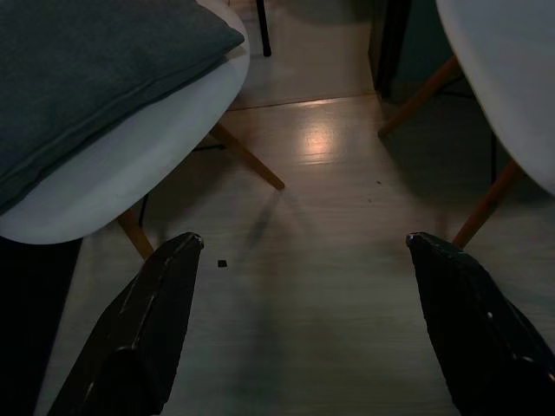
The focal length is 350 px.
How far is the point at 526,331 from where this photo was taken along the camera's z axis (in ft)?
0.23

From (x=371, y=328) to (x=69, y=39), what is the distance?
0.74m

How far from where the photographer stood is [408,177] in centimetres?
87.0

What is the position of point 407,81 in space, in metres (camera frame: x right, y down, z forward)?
(0.324, -0.324, 0.892)

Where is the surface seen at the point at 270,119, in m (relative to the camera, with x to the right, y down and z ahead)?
(-0.025, -0.257, 1.015)

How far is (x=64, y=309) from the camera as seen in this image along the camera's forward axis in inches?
33.85

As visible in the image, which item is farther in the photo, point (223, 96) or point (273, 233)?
point (273, 233)

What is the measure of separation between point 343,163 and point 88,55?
2.101 ft

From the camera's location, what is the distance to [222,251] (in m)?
0.86

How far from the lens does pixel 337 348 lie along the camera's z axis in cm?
78.2

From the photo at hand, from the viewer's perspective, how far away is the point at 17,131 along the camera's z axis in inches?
15.69

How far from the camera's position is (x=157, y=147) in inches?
17.99

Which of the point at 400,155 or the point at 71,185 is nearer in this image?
the point at 71,185

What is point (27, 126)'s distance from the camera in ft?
1.31

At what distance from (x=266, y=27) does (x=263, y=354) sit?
92.2 centimetres

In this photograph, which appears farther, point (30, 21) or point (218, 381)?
point (218, 381)

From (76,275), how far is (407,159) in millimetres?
884

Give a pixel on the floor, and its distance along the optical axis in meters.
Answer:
(329, 286), 0.811 meters
